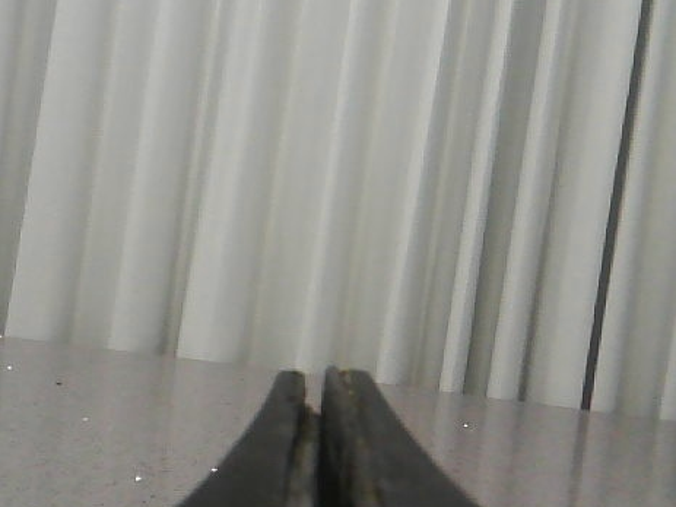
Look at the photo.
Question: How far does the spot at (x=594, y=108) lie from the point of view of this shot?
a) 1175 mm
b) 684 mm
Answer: a

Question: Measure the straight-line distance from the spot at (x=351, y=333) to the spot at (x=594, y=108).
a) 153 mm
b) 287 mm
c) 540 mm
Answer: c

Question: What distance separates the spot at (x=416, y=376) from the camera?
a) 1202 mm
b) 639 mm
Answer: a

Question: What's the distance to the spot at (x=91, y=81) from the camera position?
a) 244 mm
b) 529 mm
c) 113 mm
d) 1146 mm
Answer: d

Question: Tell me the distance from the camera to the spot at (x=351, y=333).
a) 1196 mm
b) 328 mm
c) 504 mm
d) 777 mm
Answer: a

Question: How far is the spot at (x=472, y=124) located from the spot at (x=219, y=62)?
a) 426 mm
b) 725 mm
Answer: a

